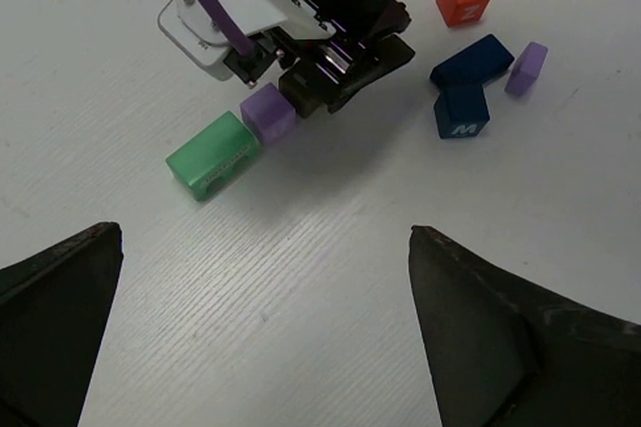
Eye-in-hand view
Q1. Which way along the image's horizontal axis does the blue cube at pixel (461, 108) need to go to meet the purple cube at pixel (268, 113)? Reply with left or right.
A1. Left.

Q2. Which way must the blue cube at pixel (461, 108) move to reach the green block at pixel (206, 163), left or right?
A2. Left.

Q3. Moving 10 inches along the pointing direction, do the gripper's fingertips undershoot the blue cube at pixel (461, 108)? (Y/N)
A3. N.

